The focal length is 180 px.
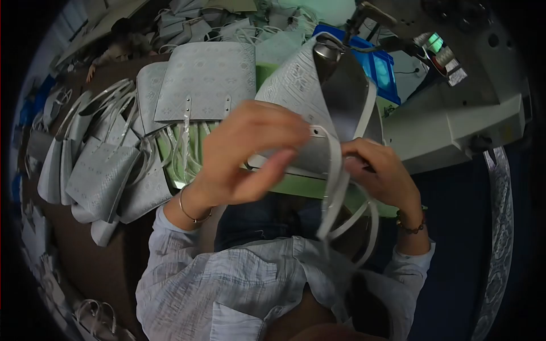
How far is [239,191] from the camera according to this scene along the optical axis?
0.491ft

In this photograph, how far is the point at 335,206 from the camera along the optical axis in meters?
0.241

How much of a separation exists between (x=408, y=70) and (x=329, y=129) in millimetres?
1341

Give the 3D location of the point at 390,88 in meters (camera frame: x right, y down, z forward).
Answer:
(0.640, -0.460, 0.763)

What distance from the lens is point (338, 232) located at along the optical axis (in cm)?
30.0

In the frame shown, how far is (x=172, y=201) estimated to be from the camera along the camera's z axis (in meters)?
0.274

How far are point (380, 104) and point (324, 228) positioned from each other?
752 millimetres

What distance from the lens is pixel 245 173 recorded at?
6.06 inches

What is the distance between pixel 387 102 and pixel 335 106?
0.534 m

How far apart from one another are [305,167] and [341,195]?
0.177 meters

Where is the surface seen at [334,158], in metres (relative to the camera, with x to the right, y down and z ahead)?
(0.072, -0.014, 0.213)

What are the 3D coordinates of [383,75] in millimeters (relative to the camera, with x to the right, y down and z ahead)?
(620, -552, 771)

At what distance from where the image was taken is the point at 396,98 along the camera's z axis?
755 mm

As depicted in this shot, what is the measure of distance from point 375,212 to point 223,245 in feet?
1.377

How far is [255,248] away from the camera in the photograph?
26.5 cm

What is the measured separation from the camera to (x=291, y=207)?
0.678 m

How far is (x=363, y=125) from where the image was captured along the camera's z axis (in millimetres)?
237
